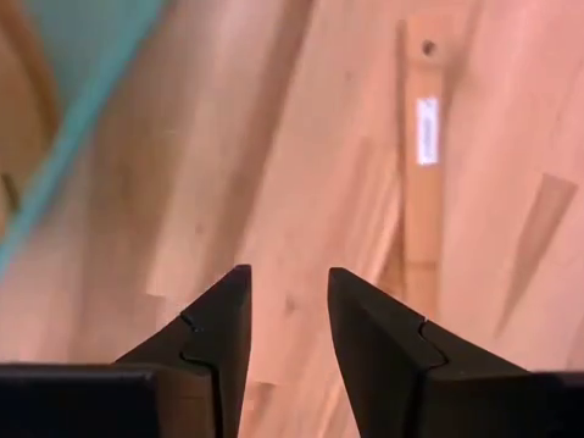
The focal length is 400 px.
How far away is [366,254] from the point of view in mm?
241

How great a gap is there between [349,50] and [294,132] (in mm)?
53

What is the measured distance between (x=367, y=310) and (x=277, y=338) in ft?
0.532

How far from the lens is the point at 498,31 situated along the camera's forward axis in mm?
243

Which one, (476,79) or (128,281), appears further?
(476,79)

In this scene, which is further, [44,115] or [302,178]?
[302,178]

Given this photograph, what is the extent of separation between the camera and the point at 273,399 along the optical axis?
237 millimetres

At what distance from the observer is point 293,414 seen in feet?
0.799

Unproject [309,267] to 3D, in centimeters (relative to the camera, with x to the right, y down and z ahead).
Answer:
(0.9, 2.8, 23.0)

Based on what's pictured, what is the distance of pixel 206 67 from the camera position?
193 millimetres

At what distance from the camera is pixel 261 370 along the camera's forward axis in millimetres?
231

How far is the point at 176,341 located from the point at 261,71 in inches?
6.64

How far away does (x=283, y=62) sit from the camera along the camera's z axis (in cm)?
20.6

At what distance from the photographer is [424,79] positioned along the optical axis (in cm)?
23.1

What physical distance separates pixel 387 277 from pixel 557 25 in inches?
7.33

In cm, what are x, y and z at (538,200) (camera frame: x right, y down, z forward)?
(16.2, -1.2, 27.5)

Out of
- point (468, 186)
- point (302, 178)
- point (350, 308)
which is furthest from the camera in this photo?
point (468, 186)

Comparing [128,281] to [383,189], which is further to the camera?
[383,189]

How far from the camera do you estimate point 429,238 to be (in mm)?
250

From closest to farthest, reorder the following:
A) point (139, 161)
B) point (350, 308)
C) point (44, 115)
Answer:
point (350, 308) < point (44, 115) < point (139, 161)

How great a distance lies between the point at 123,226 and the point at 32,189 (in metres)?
0.044

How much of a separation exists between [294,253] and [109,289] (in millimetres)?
101

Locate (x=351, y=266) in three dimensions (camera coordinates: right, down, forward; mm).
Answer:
(35, 28, 239)
